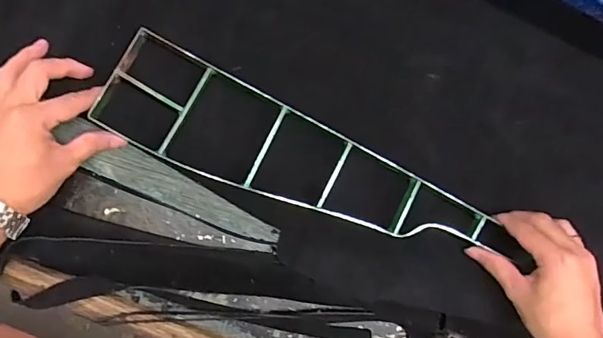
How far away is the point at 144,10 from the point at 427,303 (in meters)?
0.427

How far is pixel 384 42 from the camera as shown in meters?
0.511

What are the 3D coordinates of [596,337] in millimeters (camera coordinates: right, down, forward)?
(264, 152, 413)

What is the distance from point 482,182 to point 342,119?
16.6 centimetres

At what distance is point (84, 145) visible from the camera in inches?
16.61

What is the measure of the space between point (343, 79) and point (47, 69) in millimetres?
296

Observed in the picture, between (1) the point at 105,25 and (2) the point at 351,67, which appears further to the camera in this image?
(2) the point at 351,67

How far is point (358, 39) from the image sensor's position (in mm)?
506

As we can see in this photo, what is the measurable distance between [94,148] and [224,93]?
0.465 ft

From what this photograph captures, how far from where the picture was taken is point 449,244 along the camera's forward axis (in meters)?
0.490

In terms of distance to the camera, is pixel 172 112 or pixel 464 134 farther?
pixel 464 134

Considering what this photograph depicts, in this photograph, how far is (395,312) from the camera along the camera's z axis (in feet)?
1.623

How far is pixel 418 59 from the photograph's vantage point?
513 mm

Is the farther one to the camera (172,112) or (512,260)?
(512,260)

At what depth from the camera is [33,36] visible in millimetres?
441

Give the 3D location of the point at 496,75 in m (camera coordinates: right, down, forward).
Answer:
(0.211, -0.101, 0.507)

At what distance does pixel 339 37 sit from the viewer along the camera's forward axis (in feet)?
1.641

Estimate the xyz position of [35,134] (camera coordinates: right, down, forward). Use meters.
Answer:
(-0.229, -0.030, 0.381)

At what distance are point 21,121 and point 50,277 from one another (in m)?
0.165

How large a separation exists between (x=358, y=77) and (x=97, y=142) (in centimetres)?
28.3

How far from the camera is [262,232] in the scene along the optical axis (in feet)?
1.558
